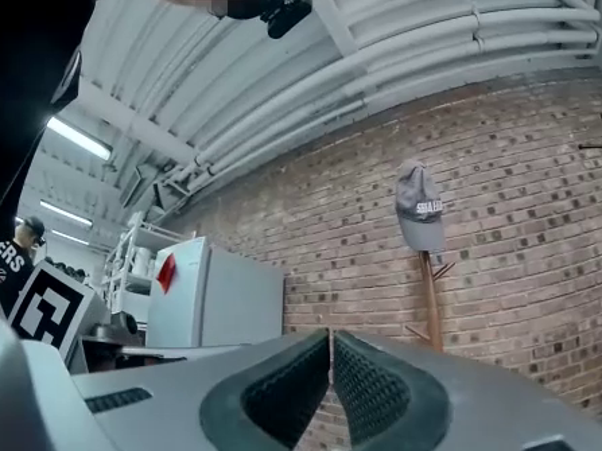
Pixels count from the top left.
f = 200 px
Q1. Not the length, the width: how wide is the cap at (416,195)? Use mm.
A1. ~125 mm

